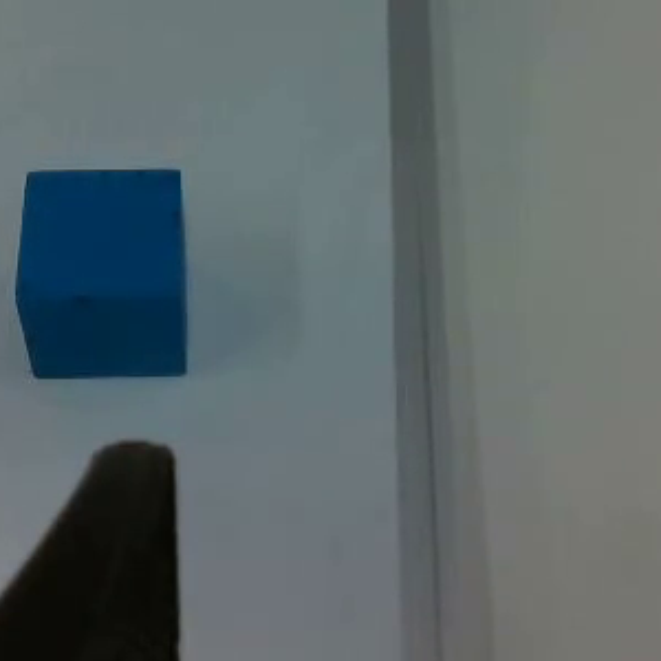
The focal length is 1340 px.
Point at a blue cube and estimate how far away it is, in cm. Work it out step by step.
Location: (104, 230)
Edge pixels: (98, 173), (102, 376)
Span in pixels = sqrt((102 - 98)^2 + (376 - 173)^2) = 203 px
Real span ≈ 6.5 cm
Depth = focal length * real span / span in pixels = 1340 * 6.5 / 203 = 42.9 cm
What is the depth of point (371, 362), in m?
0.430
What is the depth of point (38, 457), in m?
0.416
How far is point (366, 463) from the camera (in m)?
0.408
